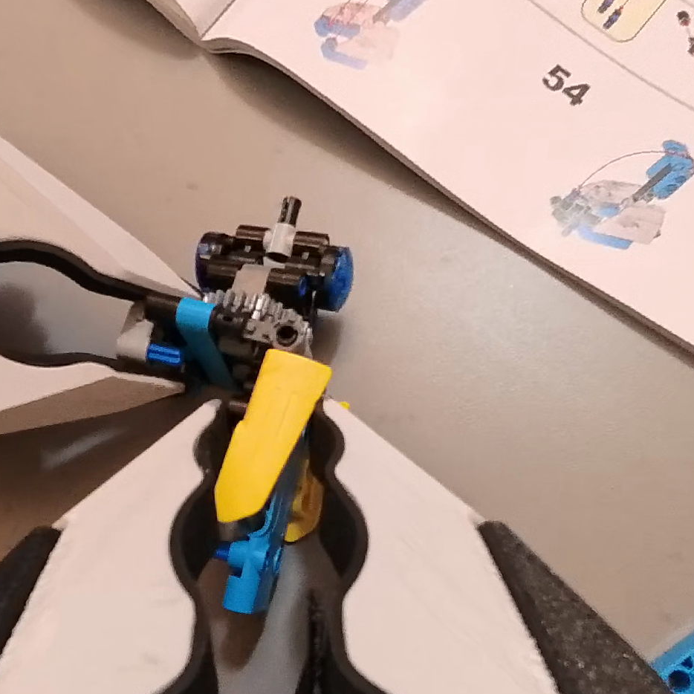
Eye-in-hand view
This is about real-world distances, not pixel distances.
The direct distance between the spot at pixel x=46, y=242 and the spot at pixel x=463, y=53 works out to 129 mm.
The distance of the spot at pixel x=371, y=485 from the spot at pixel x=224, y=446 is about 38 mm.
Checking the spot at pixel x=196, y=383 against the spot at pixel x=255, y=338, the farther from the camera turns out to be the spot at pixel x=196, y=383.
